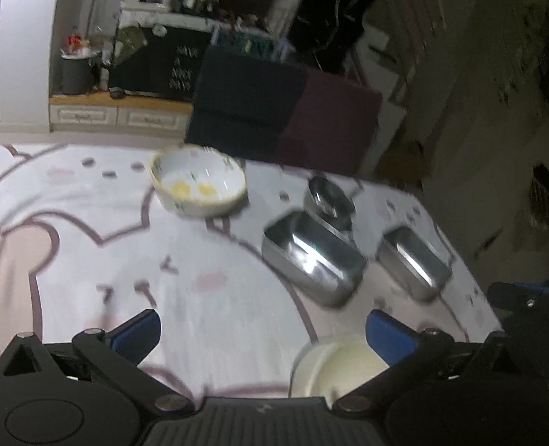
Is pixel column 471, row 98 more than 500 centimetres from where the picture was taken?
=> Nope.
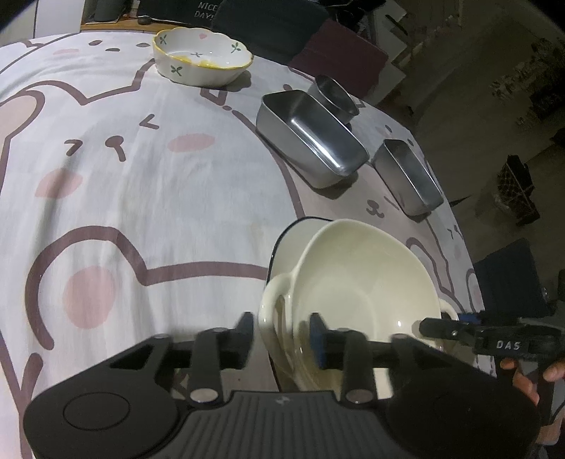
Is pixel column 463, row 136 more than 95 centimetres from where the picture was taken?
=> Yep.
